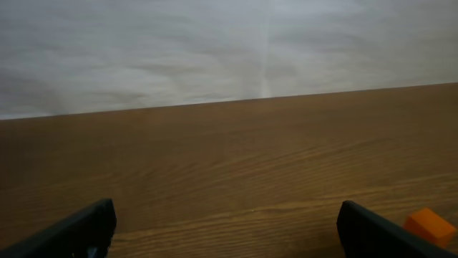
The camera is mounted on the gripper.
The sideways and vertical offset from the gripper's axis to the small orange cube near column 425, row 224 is 18.8 cm to the right and 10.6 cm down.
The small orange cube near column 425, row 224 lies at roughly 22.2 cm from the camera.
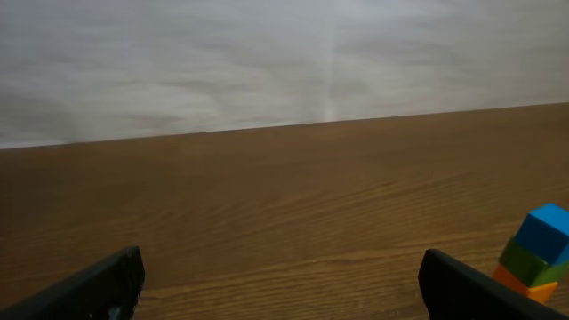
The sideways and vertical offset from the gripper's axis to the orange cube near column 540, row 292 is 19.7 cm to the right and 11.6 cm down.
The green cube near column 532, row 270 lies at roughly 21.6 cm from the camera.
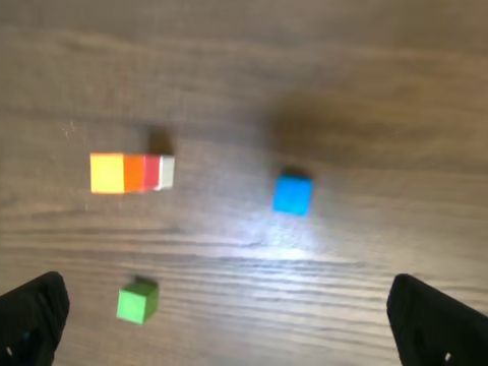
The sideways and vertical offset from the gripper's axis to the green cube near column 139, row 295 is 7.9 cm to the left and 14.7 cm down.
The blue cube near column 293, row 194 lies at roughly 24.7 cm from the camera.
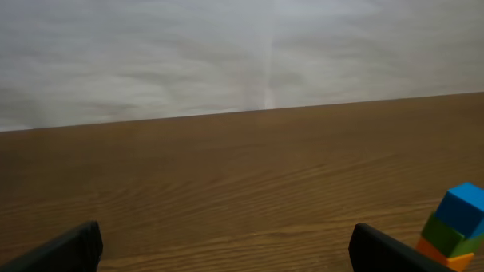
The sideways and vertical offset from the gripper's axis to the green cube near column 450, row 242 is 18.6 cm to the right and 9.6 cm down.
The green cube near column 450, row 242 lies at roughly 21.6 cm from the camera.
